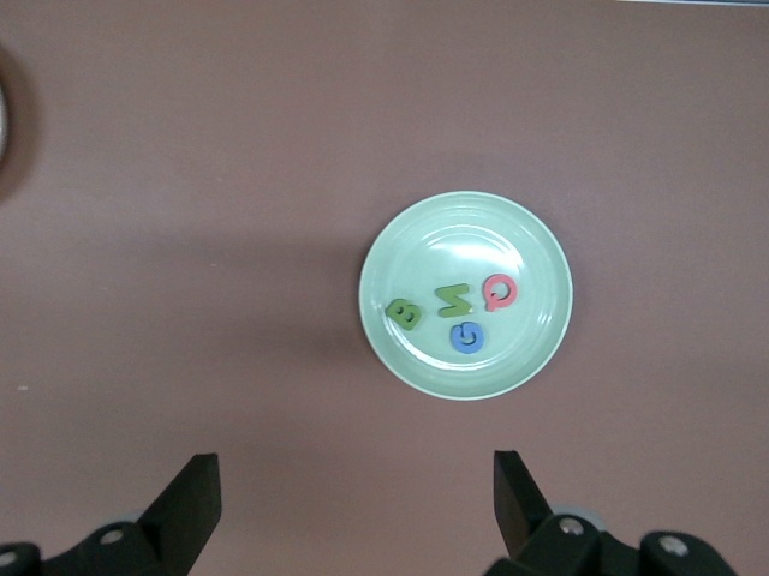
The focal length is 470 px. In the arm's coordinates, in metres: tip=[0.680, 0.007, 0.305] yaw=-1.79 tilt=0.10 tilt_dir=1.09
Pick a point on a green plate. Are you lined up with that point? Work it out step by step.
Green plate: at (465, 294)
Spot straight below the gripper: (403, 323)
Error right in the picture: about 0.060 m
Error up in the picture: about 0.028 m
Picture right, in the arm's axes = (cos(yaw), sin(yaw)) = (cos(-1.79), sin(-1.79)) = (-0.217, -0.976)
Picture up, in the arm's axes = (-sin(yaw), cos(yaw)) = (0.976, -0.217)
Move = error right * picture right + error up * picture up = 0.060 * (-0.217, -0.976) + 0.028 * (0.976, -0.217) = (0.014, -0.065) m
Target = tip + move = (0.680, 0.007) + (0.014, -0.065) = (0.694, -0.058) m
Length of the move = sqrt(0.014^2 + (-0.065)^2) = 0.066 m
Lined up (within 0.02 m)? 0.066 >= 0.02, so no
